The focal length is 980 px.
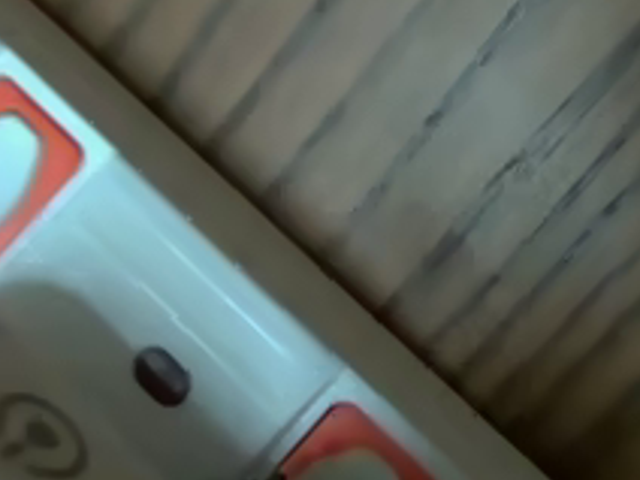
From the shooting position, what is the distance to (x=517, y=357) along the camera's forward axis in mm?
120

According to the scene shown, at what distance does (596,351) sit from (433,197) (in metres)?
0.026

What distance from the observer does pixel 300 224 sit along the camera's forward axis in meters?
0.126

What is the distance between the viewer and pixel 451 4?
0.115 metres

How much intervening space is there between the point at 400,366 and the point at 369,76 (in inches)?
1.38

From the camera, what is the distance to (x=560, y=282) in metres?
0.116

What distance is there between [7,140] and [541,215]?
6.3 cm

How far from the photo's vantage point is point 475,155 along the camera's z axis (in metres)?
0.117

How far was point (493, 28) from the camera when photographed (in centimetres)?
11.4

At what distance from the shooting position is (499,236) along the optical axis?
11.8cm

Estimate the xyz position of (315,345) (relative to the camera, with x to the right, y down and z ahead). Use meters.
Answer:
(0.000, 0.011, 0.108)

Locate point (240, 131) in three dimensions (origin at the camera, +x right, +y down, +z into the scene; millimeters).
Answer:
(-10, -14, 126)

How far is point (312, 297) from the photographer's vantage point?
0.379ft

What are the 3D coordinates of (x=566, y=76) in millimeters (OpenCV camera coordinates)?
(28, -19, 112)

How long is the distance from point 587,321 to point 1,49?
76 millimetres

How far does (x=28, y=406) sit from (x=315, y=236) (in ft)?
0.154

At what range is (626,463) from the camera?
0.118 metres
